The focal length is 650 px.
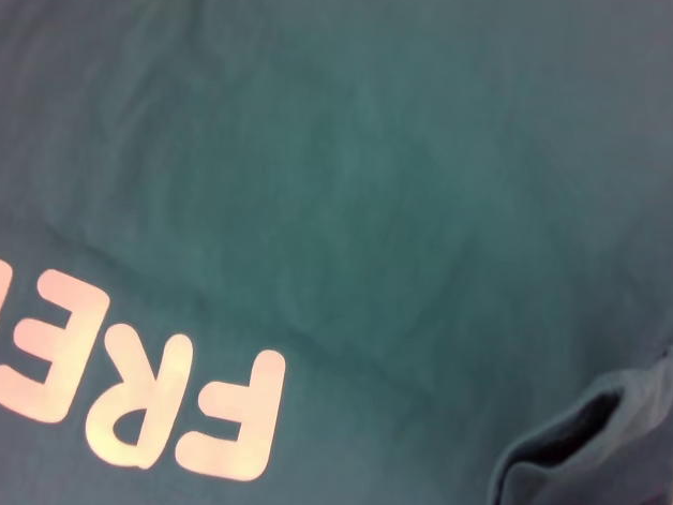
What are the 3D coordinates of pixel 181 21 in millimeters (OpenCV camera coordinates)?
(-67, -101, 286)

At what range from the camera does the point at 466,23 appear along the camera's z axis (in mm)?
280

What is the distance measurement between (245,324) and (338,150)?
0.080 m

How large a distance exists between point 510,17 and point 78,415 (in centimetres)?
23.8

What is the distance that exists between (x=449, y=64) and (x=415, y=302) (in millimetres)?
103

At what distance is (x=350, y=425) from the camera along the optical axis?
23.9cm

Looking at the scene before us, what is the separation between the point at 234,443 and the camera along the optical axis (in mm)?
239

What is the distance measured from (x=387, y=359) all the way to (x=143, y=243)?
107 mm

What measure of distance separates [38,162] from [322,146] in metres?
0.117

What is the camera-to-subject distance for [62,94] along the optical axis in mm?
279

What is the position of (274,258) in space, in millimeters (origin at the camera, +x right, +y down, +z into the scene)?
(-24, 3, 257)

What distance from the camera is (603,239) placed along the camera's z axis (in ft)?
0.834

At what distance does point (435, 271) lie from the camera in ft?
0.823

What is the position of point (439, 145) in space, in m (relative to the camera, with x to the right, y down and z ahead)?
(0.042, -0.044, 0.264)

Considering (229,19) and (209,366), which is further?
(229,19)

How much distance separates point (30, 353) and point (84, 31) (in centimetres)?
14.0

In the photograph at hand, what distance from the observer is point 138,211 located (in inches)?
10.41

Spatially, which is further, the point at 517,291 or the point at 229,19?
the point at 229,19

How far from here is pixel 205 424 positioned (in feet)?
0.792

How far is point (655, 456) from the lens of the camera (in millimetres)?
233
